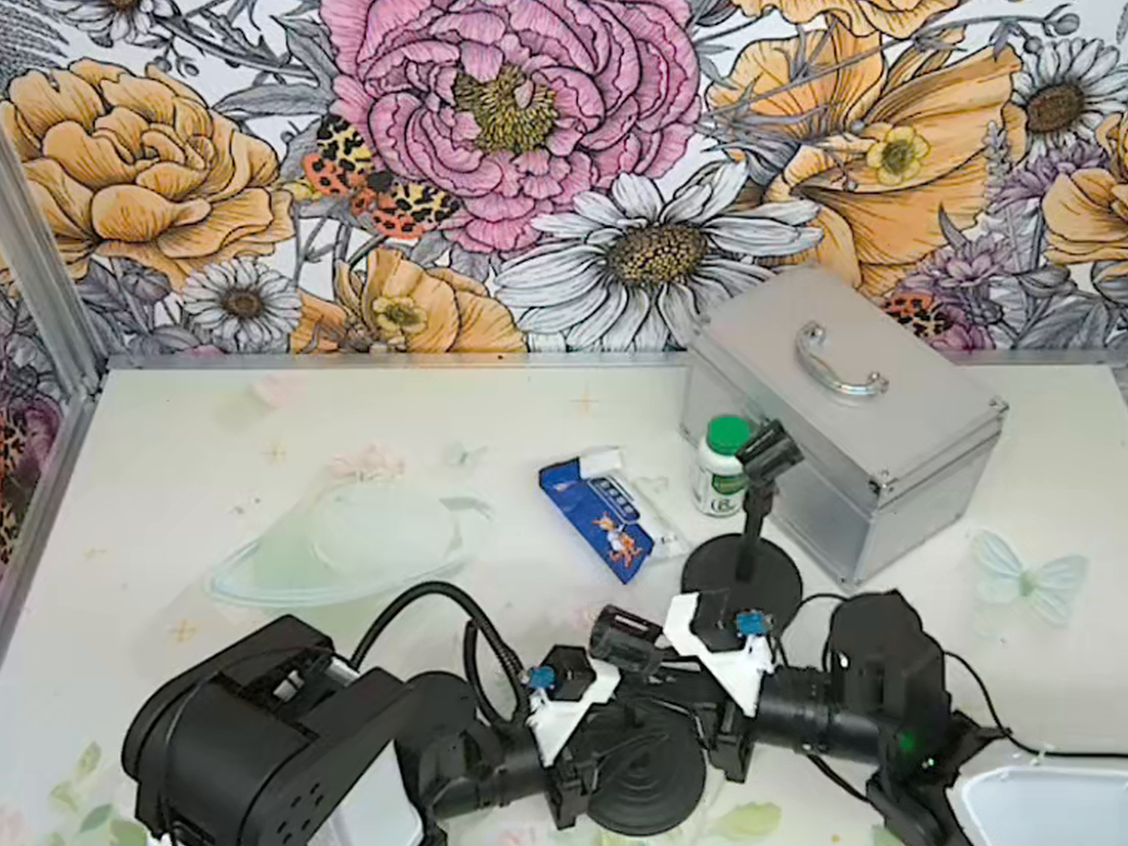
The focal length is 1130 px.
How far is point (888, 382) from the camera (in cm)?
99.1
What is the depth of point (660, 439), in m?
1.176
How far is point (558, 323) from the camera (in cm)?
124.9
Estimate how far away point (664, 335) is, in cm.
126.0
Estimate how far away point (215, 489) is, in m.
1.135
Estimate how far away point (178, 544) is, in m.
1.087
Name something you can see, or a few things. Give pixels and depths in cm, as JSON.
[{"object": "blue white bandage packet", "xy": [593, 489], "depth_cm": 107.9}, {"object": "white bottle green cap", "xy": [718, 486], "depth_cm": 107.2}]
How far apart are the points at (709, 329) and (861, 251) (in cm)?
23.6
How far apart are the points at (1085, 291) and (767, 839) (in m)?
0.701
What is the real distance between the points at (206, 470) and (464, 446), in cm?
26.4
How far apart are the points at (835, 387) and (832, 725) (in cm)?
35.2
